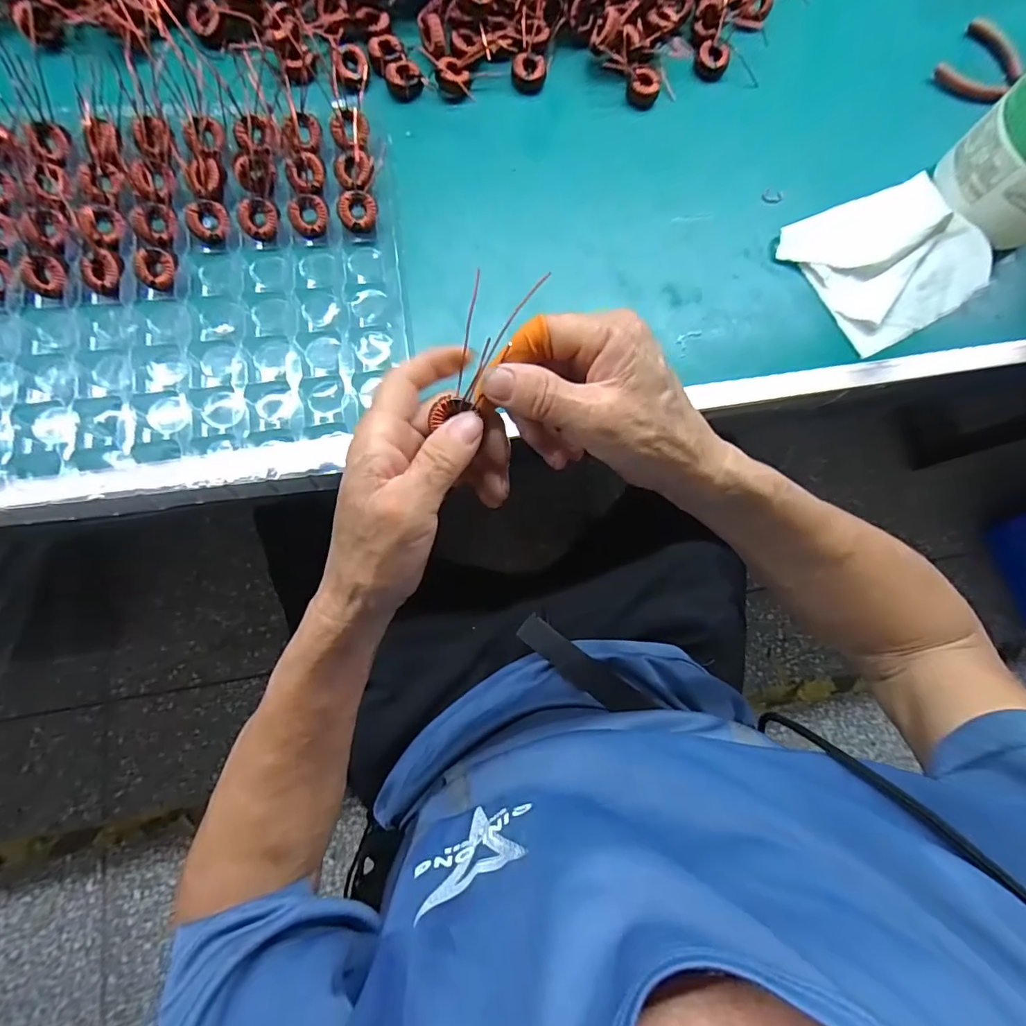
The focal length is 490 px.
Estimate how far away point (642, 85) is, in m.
0.403
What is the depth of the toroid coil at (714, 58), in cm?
41.9
